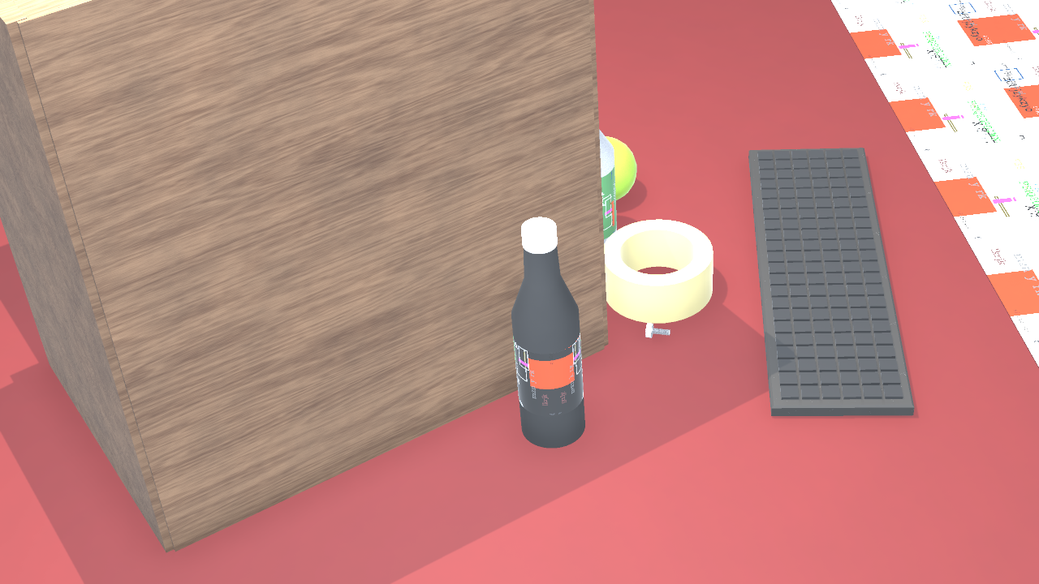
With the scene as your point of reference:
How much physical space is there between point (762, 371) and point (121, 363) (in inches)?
24.16

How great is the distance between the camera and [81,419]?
1530 mm

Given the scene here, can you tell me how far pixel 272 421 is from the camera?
136.8cm

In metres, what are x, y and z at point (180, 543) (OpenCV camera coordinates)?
(-0.298, 0.221, 1.382)

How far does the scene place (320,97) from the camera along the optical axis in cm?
122.4

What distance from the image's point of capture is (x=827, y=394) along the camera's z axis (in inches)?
57.53

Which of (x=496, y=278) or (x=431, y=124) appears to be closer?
(x=431, y=124)

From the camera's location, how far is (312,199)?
4.166 ft

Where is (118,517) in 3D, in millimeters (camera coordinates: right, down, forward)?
(-362, 204, 1422)

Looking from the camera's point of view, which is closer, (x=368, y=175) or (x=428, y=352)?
(x=368, y=175)

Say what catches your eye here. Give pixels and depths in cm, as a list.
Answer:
- keyboard (825, 287): 159.0 cm

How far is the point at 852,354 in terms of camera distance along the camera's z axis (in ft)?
4.929

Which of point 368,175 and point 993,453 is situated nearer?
point 368,175

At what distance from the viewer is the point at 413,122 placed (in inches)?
50.63

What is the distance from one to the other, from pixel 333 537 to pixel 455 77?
1.376 ft

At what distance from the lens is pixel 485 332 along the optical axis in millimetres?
1456

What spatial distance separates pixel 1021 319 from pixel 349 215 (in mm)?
1766

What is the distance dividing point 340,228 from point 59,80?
0.929 ft
